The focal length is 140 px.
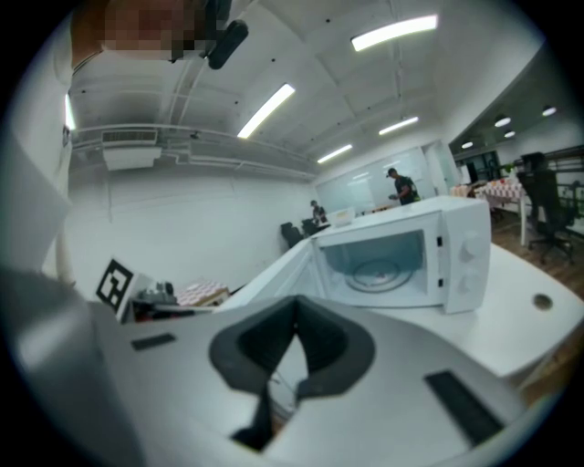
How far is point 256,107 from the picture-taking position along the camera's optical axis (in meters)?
2.33

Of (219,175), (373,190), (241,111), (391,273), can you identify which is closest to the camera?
(391,273)

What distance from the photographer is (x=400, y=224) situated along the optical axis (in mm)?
265

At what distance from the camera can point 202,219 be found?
2591mm

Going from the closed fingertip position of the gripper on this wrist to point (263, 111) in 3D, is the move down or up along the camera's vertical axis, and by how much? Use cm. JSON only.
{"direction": "up", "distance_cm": 188.2}

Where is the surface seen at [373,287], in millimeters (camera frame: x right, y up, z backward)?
(258, -190, -396)

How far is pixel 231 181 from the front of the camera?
327.2cm

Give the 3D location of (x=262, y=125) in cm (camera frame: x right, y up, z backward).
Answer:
(-89.1, 287.1, -319.2)

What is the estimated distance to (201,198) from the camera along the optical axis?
2.65 meters

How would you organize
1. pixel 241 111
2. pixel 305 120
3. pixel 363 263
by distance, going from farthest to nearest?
pixel 305 120, pixel 241 111, pixel 363 263

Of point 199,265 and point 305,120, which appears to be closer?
point 199,265

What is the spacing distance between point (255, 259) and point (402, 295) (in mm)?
3343

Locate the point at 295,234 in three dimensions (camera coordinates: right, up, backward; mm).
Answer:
(9, -123, -3432)

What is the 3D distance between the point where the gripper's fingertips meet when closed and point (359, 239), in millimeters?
285

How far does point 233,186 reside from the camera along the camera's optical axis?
328.9 centimetres

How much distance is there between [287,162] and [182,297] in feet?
16.21

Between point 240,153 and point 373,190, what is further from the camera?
point 373,190

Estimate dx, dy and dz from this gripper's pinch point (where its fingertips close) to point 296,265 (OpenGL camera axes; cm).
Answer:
(1.0, -4.2, -25.1)

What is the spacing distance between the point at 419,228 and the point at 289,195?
15.711 ft

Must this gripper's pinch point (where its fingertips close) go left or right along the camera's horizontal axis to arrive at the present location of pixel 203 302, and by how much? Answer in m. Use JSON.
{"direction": "left", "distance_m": 0.688}

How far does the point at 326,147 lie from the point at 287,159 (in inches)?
67.34

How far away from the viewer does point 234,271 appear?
9.505 feet

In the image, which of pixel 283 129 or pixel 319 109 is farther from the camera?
pixel 283 129

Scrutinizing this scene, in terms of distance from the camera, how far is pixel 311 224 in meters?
3.87

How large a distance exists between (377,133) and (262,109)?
4.69 m

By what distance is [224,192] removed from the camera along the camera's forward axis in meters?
3.08

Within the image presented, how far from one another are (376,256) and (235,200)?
3412 mm
